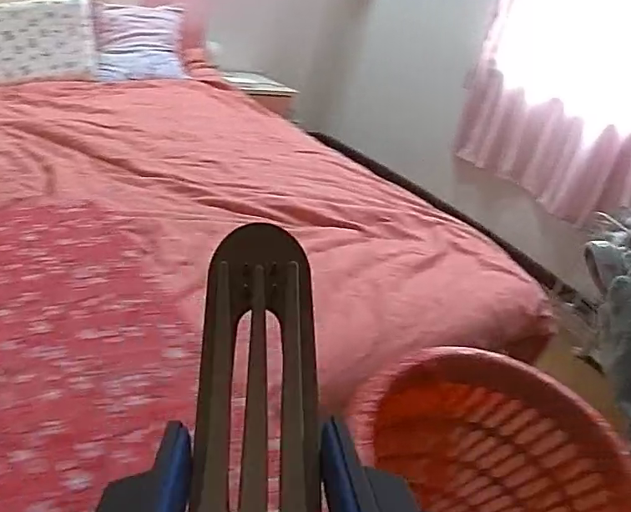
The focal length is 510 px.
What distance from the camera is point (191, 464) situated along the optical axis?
0.344ft

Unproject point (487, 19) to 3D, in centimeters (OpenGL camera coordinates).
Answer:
(92.9, 126.9, -242.4)

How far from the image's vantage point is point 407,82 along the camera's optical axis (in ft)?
9.37

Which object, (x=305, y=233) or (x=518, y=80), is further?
(x=518, y=80)

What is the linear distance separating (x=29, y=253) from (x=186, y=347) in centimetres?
17.2

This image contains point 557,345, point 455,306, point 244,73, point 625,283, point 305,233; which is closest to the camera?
point 625,283

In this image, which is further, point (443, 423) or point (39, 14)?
point (39, 14)

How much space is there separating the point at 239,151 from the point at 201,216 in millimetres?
480

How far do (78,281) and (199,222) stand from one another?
2.249 feet

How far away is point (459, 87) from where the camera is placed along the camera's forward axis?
263.0cm

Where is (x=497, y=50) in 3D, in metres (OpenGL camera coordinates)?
(0.946, 1.065, -2.372)

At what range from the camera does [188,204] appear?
3.646ft

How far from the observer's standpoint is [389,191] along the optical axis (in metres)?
1.51

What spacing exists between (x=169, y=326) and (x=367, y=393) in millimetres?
151

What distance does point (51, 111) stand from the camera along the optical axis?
58.63 inches

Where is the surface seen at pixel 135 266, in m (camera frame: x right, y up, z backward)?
(-0.149, -0.007, -0.409)

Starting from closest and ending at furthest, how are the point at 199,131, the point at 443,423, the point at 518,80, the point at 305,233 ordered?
1. the point at 443,423
2. the point at 305,233
3. the point at 199,131
4. the point at 518,80

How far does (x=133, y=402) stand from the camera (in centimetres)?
28.4

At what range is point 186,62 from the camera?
223.3cm

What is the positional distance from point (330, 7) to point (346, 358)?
105.98 inches

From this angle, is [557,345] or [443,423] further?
[557,345]

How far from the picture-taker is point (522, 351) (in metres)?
1.32

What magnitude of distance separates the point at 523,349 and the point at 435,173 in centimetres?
169.5
